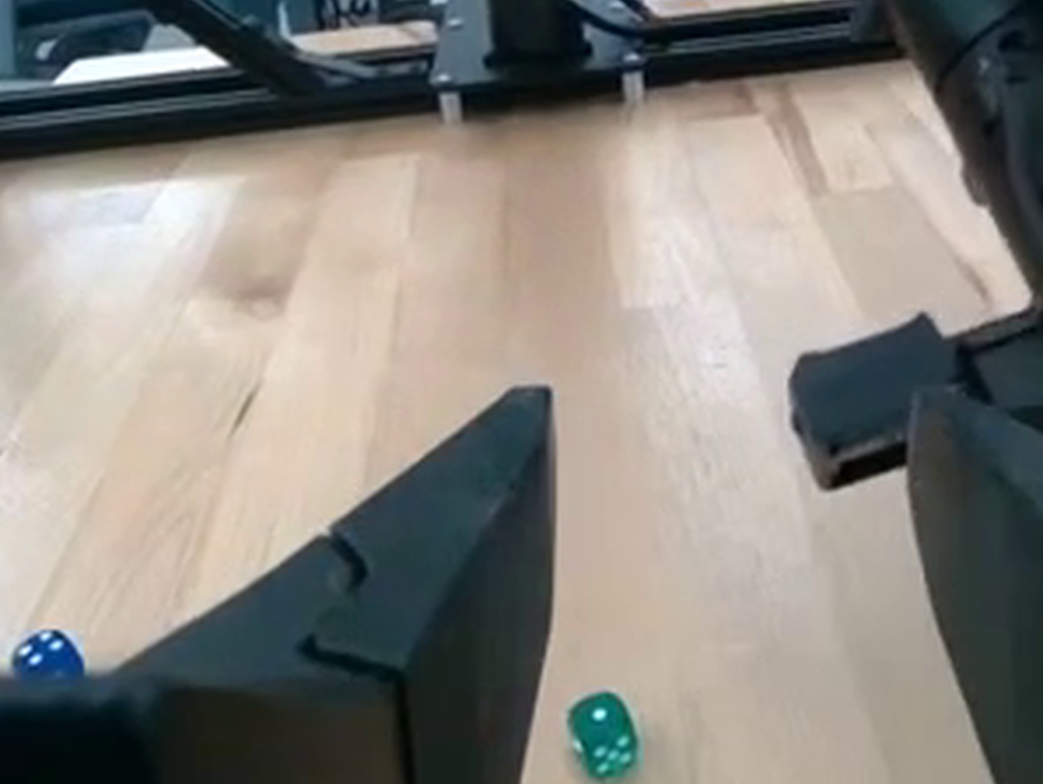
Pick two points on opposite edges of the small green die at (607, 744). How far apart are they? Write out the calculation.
Actual span ≈ 2.1 cm
Endpoints: (584, 697), (623, 775)
Span in the image = √((623 − 584)² + (775 − 697)²) = 87 px
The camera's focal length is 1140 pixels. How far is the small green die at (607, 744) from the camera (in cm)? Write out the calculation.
Depth = focal length × actual span ÷ span in the image = 1140 × 2.1 ÷ 87 = 27.5 cm
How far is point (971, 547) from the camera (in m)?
0.092
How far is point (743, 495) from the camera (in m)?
0.360
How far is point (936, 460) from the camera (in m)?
0.101
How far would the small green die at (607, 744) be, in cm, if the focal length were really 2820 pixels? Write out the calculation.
Depth = focal length × actual span ÷ span in the image = 2820 × 2.1 ÷ 87 = 68.1 cm
